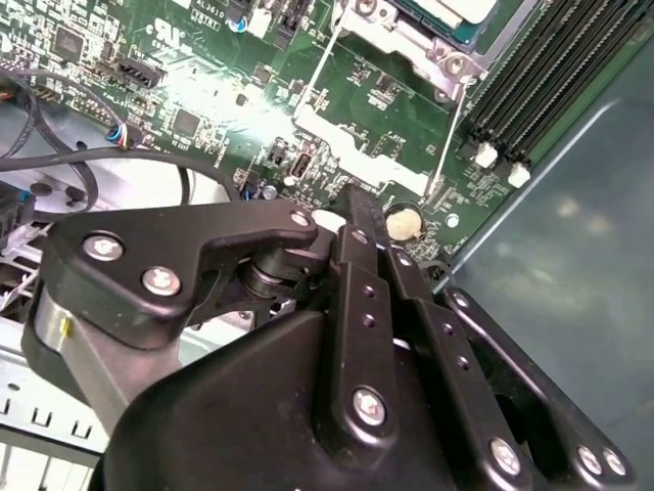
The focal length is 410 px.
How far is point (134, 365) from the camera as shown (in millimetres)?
69

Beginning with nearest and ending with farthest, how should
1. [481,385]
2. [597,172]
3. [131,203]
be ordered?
[481,385], [597,172], [131,203]

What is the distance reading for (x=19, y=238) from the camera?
201 mm

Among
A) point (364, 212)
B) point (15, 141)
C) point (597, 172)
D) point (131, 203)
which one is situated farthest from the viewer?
point (131, 203)

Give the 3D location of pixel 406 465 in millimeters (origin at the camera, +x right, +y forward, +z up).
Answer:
(13, 67, -37)

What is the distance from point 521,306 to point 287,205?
0.12m

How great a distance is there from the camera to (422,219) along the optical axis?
0.724 ft

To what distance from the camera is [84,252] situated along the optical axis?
0.230 ft

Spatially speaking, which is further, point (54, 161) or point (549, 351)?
point (54, 161)

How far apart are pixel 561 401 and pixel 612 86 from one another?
15.8cm

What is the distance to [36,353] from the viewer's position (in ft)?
0.26

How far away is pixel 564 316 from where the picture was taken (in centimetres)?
15.7

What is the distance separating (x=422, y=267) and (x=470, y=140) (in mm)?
79

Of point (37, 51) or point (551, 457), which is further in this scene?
point (37, 51)

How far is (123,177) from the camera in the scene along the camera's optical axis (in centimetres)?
23.1

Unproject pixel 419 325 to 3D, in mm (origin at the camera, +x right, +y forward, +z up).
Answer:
(23, 98, -20)

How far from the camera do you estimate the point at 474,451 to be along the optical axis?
0.218 feet

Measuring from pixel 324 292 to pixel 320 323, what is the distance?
0.063 ft

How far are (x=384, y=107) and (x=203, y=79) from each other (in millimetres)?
86

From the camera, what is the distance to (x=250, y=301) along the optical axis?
11.2cm

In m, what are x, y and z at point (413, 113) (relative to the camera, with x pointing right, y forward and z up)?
(0.042, 0.195, 0.062)
